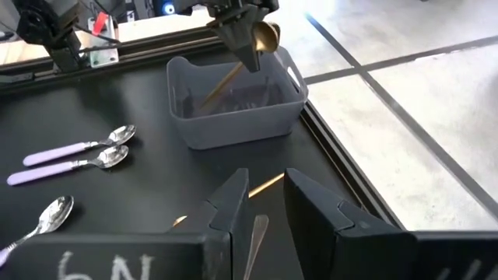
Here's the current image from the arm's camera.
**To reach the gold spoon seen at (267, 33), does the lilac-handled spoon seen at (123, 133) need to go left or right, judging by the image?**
Right.

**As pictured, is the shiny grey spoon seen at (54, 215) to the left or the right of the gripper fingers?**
Left.

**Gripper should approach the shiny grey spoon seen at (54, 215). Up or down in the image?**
Down.

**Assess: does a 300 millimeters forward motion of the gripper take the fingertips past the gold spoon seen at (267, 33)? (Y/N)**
Y.

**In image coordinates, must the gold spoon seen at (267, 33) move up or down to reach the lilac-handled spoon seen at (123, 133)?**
Down.

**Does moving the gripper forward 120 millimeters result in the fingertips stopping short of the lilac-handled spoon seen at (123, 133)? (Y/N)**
Y.

